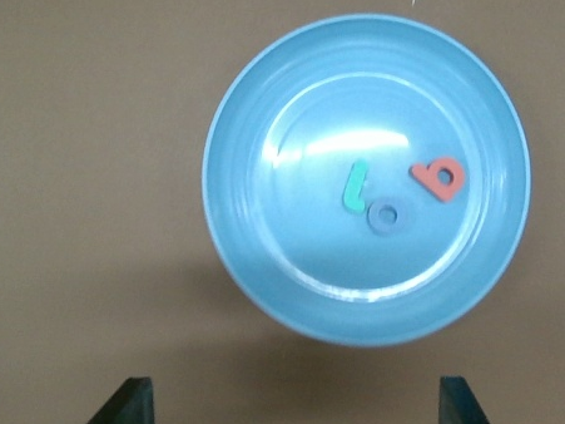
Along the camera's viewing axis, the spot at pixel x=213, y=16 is 0.311 m out.
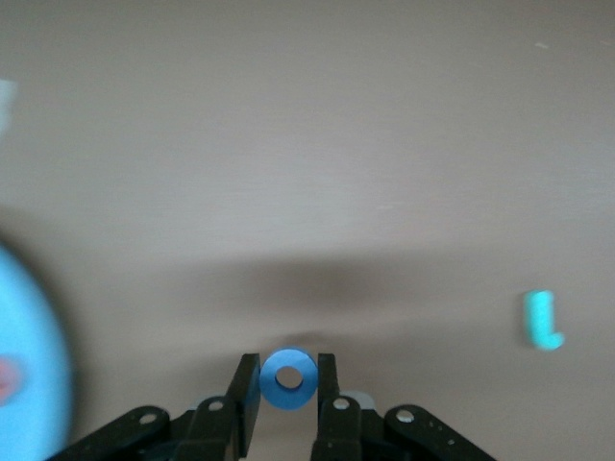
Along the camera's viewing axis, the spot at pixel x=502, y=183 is 0.219 m out.
